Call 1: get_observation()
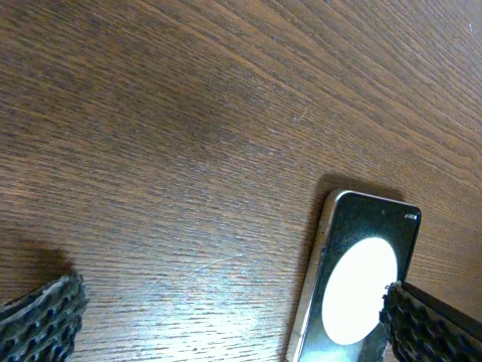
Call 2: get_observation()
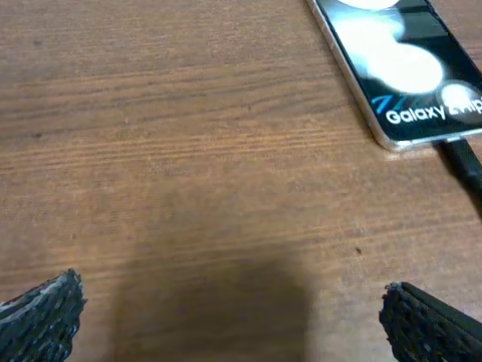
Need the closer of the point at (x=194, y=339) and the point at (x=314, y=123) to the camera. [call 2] The point at (x=194, y=339).
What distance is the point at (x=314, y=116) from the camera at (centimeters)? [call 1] 14.0 centimeters.
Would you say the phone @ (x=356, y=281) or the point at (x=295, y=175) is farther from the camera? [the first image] The phone @ (x=356, y=281).
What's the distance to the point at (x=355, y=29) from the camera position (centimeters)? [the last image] 18.4 centimeters.
